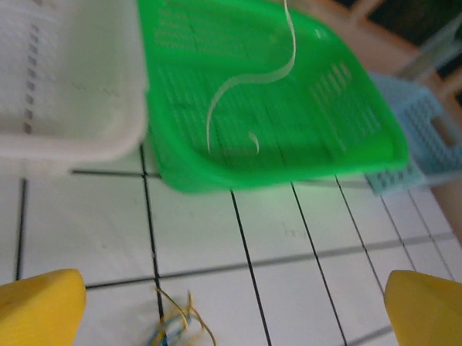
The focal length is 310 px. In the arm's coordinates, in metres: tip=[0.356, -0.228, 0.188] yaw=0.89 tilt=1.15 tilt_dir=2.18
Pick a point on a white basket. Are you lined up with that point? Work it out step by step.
White basket: at (65, 79)
Going straight down, the gripper lands at: (103, 341)
Offset right in the picture ≈ -0.091 m
Offset up in the picture ≈ 0.220 m
Picture right, in the arm's axes = (cos(yaw), sin(yaw)) = (cos(0.89), sin(0.89)) = (0.629, 0.777)
Picture up, in the arm's axes = (-sin(yaw), cos(yaw)) = (-0.777, 0.629)
Move = offset right × picture right + offset up × picture up = -0.091 × (0.629, 0.777) + 0.220 × (-0.777, 0.629) = (-0.228, 0.068) m
Goal = tip + move = (0.356, -0.228) + (-0.228, 0.068) = (0.128, -0.160) m
Length of the move = √((-0.228)² + 0.068²) = 0.238 m
Lined up (within 0.02 m)? 0.238 ≥ 0.02, so no
